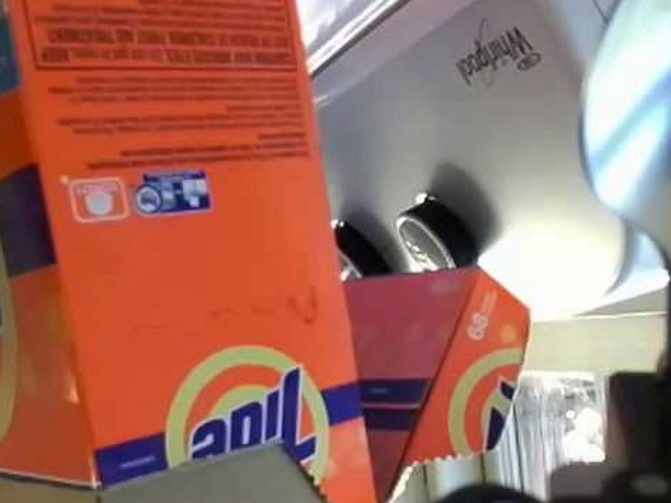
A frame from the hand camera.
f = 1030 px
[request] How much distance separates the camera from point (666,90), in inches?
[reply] 5.6
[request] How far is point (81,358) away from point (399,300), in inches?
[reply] 5.6
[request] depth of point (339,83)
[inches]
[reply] 22.6
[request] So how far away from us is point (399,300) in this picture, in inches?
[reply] 16.4
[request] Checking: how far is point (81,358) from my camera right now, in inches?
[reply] 12.3
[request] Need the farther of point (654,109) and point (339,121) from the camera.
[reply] point (339,121)
